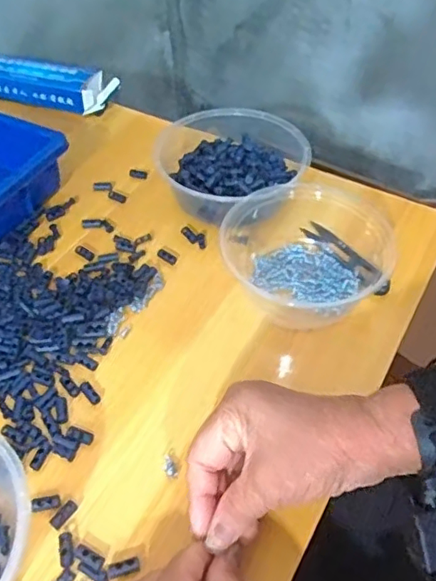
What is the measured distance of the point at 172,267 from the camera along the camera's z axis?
514 mm

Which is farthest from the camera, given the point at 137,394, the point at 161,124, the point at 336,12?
the point at 336,12

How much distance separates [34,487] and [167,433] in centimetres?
9.4

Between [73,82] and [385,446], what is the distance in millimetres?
556

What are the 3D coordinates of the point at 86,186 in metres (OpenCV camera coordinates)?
(-0.136, -0.108, 0.592)

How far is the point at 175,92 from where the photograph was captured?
43.68 inches

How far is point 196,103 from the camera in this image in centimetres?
111.6

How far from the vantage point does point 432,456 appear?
0.294m

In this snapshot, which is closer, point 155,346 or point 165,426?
point 165,426

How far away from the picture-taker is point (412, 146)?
975mm

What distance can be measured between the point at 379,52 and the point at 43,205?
0.608 metres

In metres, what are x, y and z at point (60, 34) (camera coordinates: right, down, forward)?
(-0.229, -0.373, 0.825)

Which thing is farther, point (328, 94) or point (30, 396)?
point (328, 94)

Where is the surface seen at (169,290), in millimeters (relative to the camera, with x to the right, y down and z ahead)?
(-42, 0, 498)

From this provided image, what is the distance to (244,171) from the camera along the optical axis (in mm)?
542

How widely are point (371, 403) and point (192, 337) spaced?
7.35 inches

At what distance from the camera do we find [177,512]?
371 mm

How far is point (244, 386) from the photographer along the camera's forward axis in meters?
0.344

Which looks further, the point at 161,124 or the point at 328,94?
the point at 328,94

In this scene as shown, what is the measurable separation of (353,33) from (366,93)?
0.105 m

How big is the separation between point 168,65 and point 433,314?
66.0 centimetres

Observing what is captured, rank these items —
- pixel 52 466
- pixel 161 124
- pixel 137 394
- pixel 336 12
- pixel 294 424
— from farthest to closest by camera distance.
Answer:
1. pixel 336 12
2. pixel 161 124
3. pixel 137 394
4. pixel 52 466
5. pixel 294 424

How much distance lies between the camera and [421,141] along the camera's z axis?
0.962m
